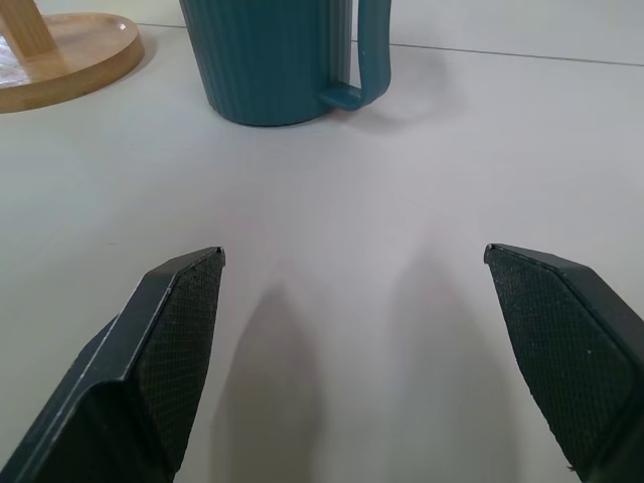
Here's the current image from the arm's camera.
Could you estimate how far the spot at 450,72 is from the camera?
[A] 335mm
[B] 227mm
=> [B]
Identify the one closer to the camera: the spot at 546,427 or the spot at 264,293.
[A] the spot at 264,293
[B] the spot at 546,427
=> [B]
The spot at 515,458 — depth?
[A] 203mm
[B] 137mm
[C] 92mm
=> [C]
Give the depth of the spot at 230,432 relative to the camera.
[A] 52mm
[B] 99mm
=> [B]
